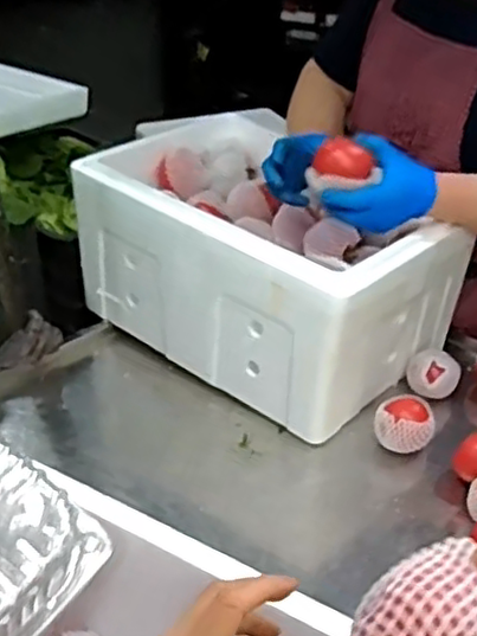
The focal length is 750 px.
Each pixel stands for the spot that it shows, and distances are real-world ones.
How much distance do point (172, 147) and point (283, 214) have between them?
0.212m

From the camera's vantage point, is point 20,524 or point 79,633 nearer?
point 20,524

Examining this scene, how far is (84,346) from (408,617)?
2.959ft

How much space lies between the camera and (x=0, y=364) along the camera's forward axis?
3.668ft

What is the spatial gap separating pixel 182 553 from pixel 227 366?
1.651 ft

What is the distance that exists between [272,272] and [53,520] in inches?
23.04

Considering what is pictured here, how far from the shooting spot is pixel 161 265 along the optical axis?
1112 mm

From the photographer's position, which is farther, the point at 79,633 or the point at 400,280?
the point at 400,280

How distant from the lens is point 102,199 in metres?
1.158

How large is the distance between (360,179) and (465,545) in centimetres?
66.2

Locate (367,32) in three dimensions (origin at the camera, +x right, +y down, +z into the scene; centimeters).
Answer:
(19.3, -41.3, 122.5)

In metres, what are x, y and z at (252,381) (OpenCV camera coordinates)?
(0.020, 0.093, 1.065)

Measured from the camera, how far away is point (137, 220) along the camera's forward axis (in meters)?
1.123

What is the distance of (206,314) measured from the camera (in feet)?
3.557

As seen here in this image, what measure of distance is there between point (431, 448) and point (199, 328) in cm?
38.4

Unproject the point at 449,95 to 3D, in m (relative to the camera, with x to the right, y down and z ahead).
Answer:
(0.285, -0.291, 1.091)

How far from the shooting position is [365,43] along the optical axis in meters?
1.227

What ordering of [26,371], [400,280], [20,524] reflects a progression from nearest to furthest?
[20,524] → [400,280] → [26,371]

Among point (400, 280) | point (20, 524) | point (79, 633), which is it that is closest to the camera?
point (20, 524)

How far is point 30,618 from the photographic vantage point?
44.2 cm

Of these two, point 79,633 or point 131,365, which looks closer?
point 79,633

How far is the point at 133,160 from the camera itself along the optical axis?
1.227 meters

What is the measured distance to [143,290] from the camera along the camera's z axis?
1.153 metres
